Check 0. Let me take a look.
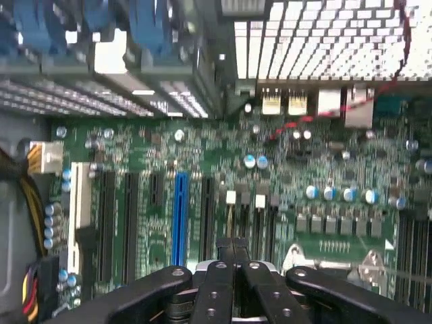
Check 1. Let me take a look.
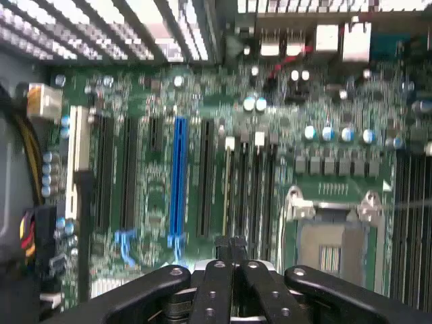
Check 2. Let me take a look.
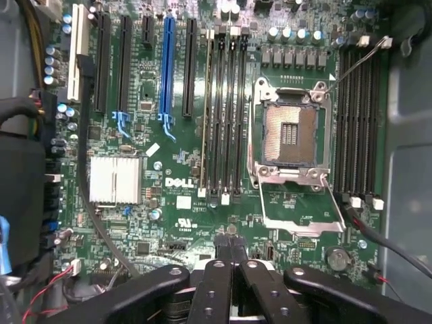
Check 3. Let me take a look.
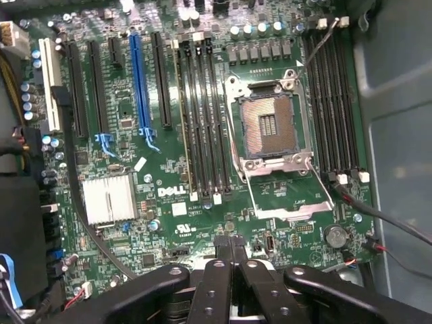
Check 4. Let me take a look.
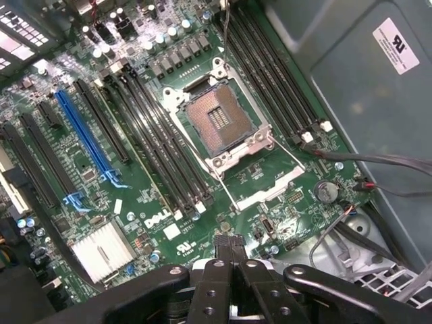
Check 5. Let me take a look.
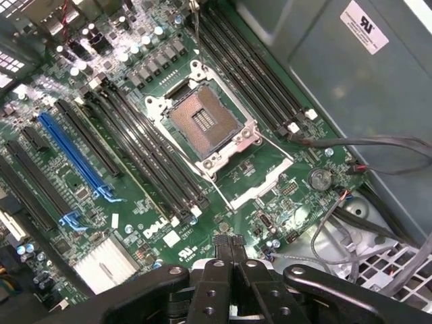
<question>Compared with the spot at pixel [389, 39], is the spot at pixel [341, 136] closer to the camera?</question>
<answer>Nope.</answer>
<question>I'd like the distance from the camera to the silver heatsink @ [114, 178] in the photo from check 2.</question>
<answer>I'd say 23.9 cm.</answer>
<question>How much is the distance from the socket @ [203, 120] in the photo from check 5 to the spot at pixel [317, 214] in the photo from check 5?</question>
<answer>Straight line: 14.1 cm.</answer>
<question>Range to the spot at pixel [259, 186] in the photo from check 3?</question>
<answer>25.5 cm, roughly.</answer>
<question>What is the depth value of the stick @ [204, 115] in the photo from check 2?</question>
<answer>The camera is 24.4 cm from the stick @ [204, 115] in the photo from check 2.</answer>
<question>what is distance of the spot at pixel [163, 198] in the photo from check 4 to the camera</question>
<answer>I'd say 24.0 cm.</answer>
